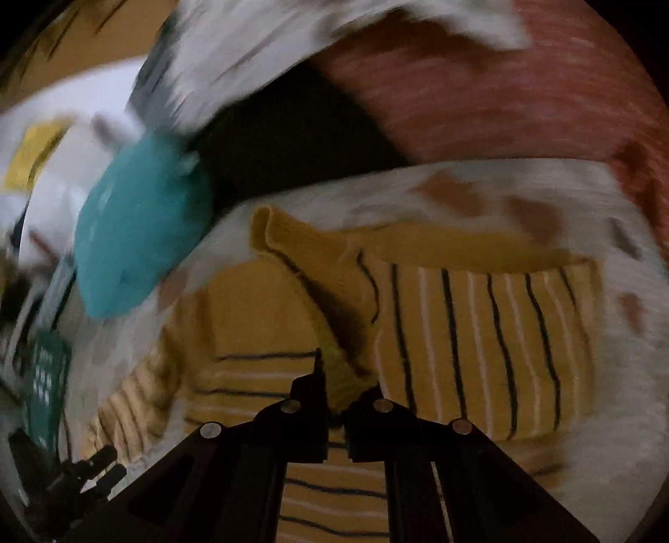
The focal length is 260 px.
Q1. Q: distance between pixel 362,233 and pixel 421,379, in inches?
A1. Looks like 6.7 in.

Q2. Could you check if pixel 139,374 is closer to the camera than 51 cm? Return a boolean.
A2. true

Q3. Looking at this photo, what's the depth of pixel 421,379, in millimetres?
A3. Estimated at 189 mm.

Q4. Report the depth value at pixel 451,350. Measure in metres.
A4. It's 0.193 m away.

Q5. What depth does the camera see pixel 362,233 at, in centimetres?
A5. 28.4 cm from the camera.

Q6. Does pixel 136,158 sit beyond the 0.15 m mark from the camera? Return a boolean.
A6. true

